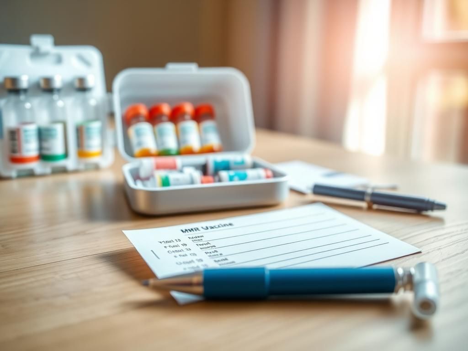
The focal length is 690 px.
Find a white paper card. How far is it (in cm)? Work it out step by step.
Position in the image: (266, 242)
Endpoints: (137, 247), (415, 247)
Size in pixels = 415 - 137 = 278 px
True size ~ 14.7 cm
Distance = focal length * true size / size in pixels = 690 * 14.7 / 278 = 36.5 cm
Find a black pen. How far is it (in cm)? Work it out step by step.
Position in the image: (380, 198)
Endpoints: (312, 188), (446, 207)
Size in pixels = sqrt((446 - 312)**2 + (207 - 188)**2) = 135 px
True size ~ 8.2 cm
Distance = focal length * true size / size in pixels = 690 * 8.2 / 135 = 41.9 cm
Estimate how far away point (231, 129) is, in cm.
54.7
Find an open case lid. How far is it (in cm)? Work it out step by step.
Position in the image: (195, 93)
Endpoints: (112, 87), (252, 112)
Size in pixels = sqrt((252 - 112)**2 + (112 - 87)**2) = 142 px
True size ~ 11.1 cm
Distance = focal length * true size / size in pixels = 690 * 11.1 / 142 = 53.9 cm
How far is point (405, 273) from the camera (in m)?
0.315
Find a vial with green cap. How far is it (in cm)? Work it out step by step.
Position in the image: (52, 120)
Endpoints: (51, 76), (53, 161)
Size in pixels = sqrt((53 - 51)**2 + (161 - 76)**2) = 85 px
True size ~ 6.0 cm
Distance = focal length * true size / size in pixels = 690 * 6.0 / 85 = 48.7 cm
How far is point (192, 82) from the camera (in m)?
0.540
